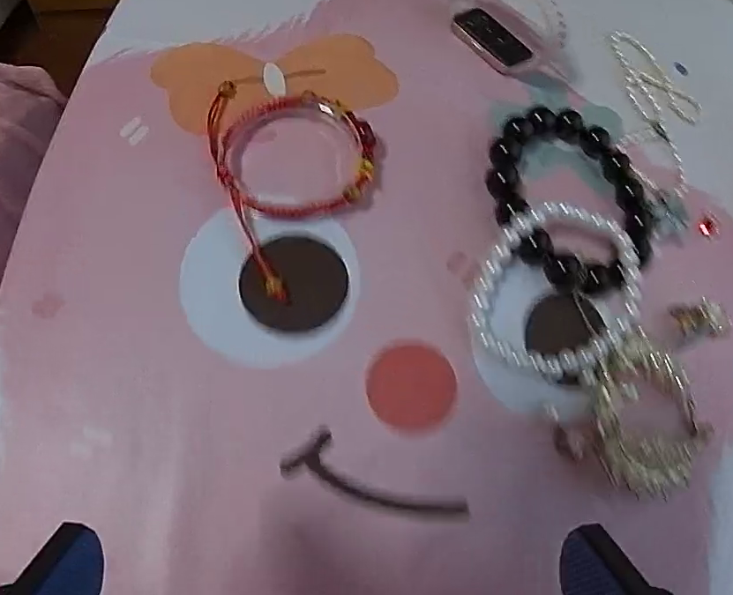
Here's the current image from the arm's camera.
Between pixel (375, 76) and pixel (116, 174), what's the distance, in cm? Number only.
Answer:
12.4
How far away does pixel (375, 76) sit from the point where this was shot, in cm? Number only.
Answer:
24.0
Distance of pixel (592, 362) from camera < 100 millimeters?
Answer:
nope
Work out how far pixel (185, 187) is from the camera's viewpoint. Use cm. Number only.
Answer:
20.9
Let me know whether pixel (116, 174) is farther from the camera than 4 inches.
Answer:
yep
